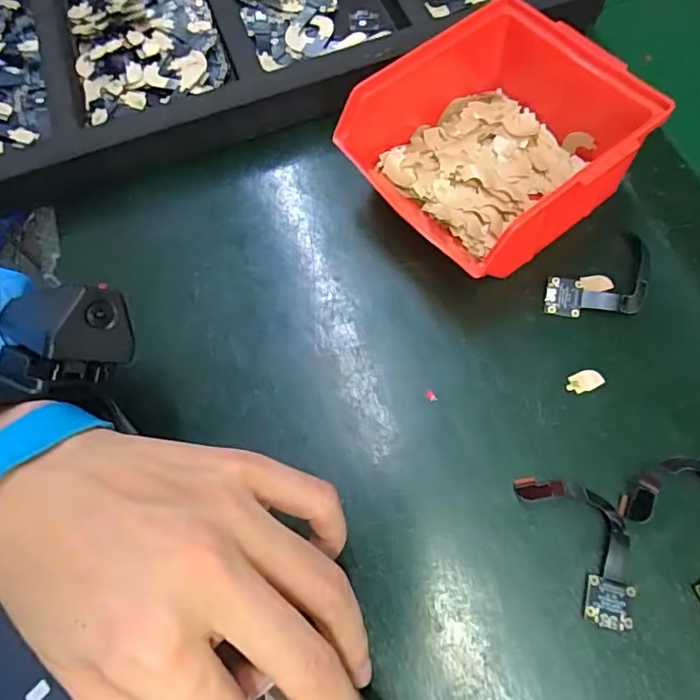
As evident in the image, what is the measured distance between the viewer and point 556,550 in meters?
0.24

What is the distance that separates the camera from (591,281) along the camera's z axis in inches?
11.15

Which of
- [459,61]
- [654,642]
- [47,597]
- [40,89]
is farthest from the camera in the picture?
[40,89]

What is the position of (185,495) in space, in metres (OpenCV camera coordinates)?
(-0.055, 0.049, 0.187)

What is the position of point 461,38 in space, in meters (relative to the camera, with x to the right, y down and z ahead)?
(0.062, -0.172, 0.281)

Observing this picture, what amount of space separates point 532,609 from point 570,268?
173 mm

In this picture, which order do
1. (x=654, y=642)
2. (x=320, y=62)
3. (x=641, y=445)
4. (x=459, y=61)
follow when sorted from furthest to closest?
(x=320, y=62)
(x=459, y=61)
(x=641, y=445)
(x=654, y=642)

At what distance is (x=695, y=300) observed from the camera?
0.27m

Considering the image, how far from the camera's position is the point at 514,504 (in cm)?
25.0

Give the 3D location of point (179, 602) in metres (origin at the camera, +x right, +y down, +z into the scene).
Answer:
(-0.048, 0.072, 0.158)

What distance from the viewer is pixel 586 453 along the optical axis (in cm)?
25.4

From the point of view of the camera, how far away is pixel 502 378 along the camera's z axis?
0.27 metres

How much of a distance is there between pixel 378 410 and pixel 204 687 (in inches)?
5.59

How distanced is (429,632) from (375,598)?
2.7 cm

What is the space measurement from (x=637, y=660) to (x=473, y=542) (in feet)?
0.26

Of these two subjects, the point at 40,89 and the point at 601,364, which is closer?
the point at 601,364

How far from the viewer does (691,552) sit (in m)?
0.23

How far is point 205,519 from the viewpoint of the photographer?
0.584ft

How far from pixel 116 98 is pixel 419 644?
362 millimetres

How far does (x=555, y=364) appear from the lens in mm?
271

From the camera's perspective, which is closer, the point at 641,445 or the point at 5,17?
the point at 641,445

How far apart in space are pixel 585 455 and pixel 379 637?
0.411 ft

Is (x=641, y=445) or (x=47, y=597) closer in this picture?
(x=47, y=597)
